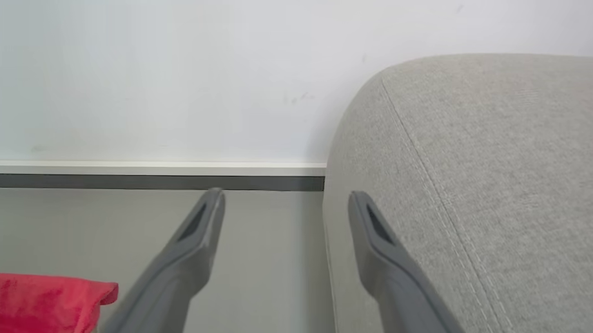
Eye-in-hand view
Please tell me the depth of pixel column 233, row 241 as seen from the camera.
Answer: about 550 mm
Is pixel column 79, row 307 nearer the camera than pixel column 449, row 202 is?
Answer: no
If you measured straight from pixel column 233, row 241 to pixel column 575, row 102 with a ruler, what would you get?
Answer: about 484 mm
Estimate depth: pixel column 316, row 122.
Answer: about 556 mm
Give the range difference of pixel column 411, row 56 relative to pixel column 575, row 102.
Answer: about 253 mm
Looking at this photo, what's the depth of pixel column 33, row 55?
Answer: about 460 mm
